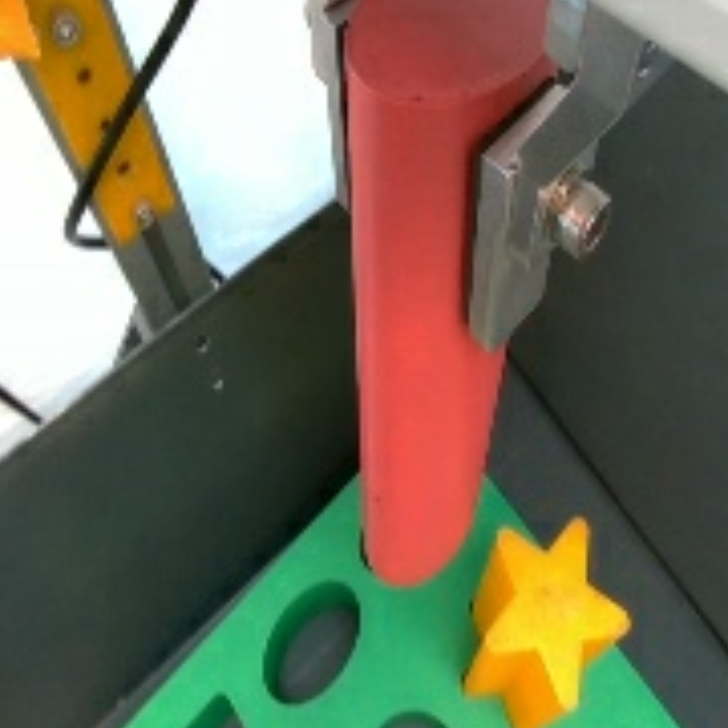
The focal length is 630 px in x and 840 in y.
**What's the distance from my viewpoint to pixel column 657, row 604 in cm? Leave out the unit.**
37.3

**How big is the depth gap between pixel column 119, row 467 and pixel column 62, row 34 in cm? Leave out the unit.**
6.4

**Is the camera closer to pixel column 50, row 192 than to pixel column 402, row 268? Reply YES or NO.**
NO

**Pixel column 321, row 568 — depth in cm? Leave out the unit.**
34.1

